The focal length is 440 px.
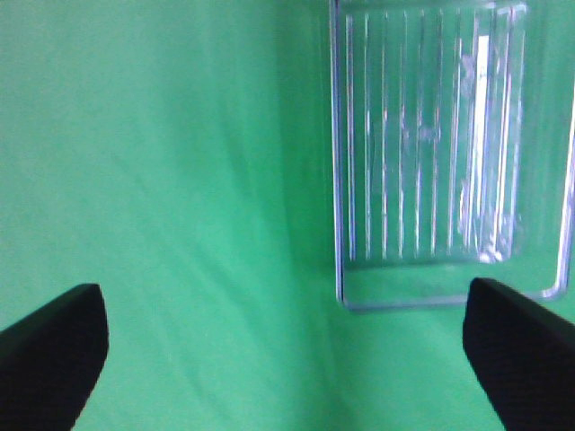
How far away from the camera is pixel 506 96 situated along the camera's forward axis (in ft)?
0.942

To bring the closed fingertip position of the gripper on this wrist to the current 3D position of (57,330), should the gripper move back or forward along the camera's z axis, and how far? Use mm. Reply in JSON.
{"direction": "back", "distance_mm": 24}

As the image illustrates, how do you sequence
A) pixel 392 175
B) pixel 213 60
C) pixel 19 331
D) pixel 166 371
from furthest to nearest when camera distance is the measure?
pixel 166 371 → pixel 392 175 → pixel 213 60 → pixel 19 331

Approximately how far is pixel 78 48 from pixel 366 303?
0.819 feet

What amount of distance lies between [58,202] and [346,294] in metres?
0.201

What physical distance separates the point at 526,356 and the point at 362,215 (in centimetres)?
20.3

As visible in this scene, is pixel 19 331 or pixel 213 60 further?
pixel 213 60

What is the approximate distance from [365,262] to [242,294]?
0.290 feet

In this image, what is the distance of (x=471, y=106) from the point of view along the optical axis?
28.8 cm

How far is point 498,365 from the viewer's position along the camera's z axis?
0.347 feet

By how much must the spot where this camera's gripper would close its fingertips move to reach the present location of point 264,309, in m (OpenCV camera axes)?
(-0.015, 0.048, 0.192)

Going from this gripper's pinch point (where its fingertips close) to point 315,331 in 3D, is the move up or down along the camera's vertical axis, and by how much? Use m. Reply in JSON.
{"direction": "down", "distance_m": 0.066}

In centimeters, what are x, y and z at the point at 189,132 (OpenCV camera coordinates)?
(-6.1, -4.0, 28.2)

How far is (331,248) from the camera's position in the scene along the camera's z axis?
30.5 centimetres

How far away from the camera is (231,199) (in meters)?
0.294

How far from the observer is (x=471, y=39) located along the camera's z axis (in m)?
0.278

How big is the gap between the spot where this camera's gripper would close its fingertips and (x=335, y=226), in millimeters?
183

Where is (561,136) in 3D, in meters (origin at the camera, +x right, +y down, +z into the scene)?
(0.183, -0.040, 0.296)

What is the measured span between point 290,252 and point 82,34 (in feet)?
0.615

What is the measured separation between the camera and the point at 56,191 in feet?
0.938

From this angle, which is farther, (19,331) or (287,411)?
(287,411)

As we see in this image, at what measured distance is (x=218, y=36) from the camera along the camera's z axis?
27.0 cm

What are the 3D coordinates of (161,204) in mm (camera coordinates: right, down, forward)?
(-82, 5, 292)

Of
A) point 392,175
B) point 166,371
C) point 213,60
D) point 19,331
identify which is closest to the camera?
point 19,331

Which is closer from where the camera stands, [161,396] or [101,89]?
[101,89]

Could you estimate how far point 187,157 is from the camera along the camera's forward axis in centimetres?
28.6

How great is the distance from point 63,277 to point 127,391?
96mm
